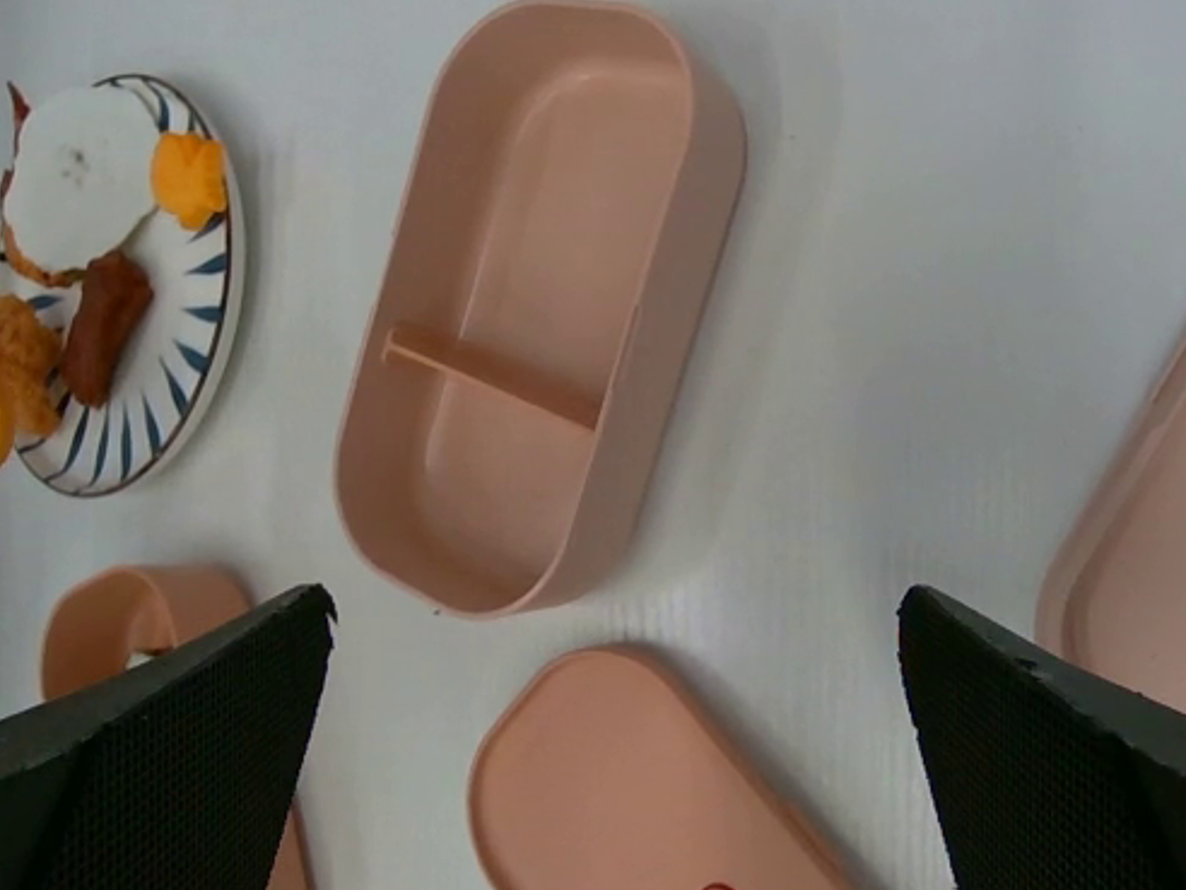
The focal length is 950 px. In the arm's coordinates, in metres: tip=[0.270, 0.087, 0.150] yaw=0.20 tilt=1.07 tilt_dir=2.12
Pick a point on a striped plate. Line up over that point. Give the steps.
Striped plate: at (114, 445)
Where the gripper would land: (870, 587)
Offset right in the image ≈ -0.360 m
Offset up in the image ≈ 0.060 m
Image right, in the arm's axes = (cos(yaw), sin(yaw)) = (cos(0.20), sin(0.20)) = (0.980, 0.199)
Image up, in the arm's axes = (-sin(yaw), cos(yaw)) = (-0.199, 0.980)
Move = offset right × image right + offset up × image up = -0.360 × (0.980, 0.199) + 0.060 × (-0.199, 0.980) = (-0.365, -0.013) m
Goal = tip + move = (0.270, 0.087) + (-0.365, -0.013) = (-0.095, 0.074) m
Length of the move = √((-0.365)² + (-0.013)²) = 0.365 m
Lined up to begin with (within 0.02 m)? 0.365 ≥ 0.02, so no
